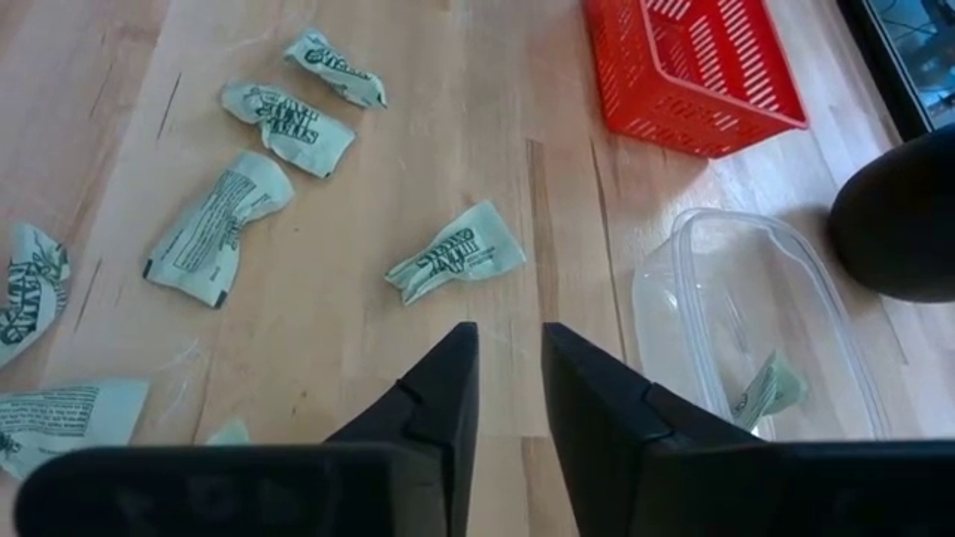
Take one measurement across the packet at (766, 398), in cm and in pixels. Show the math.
Real size ≈ 1.9 cm
Endpoints: (750, 382), (780, 411)
Apparent size = √((780 - 750)² + (411 - 382)²) = 42 px
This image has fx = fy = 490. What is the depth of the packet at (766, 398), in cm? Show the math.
Depth = focal length × real size / apparent size = 490 × 1.9 / 42 = 22.2 cm
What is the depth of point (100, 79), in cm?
19.0
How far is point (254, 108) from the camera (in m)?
0.205
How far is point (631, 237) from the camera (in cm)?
26.7
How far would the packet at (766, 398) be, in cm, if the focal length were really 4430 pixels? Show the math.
Depth = focal length × real size / apparent size = 4430 × 1.9 / 42 = 200.4 cm
